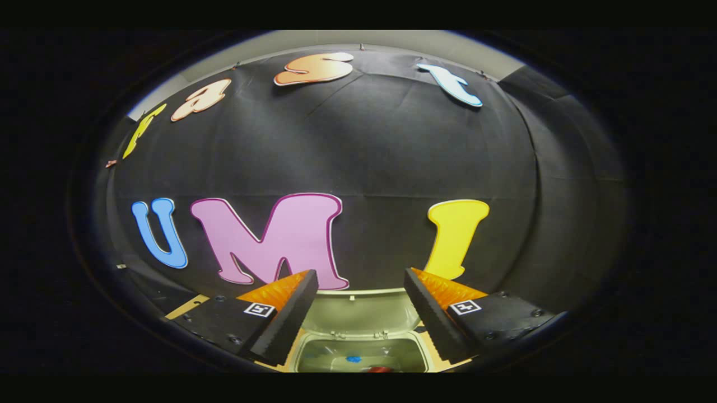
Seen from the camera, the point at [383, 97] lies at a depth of 23.8 centimeters.
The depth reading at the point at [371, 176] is 28.3 centimeters.
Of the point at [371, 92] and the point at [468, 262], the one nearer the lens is the point at [371, 92].
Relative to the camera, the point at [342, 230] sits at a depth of 30.7 centimeters.
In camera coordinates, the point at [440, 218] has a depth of 32.3 centimeters.
